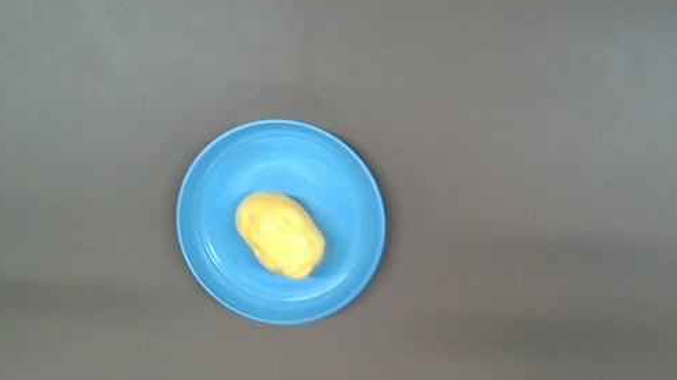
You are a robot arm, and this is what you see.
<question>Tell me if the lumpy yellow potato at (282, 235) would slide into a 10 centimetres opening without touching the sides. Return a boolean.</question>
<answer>True</answer>
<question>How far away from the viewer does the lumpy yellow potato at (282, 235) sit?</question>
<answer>47.9 centimetres.</answer>
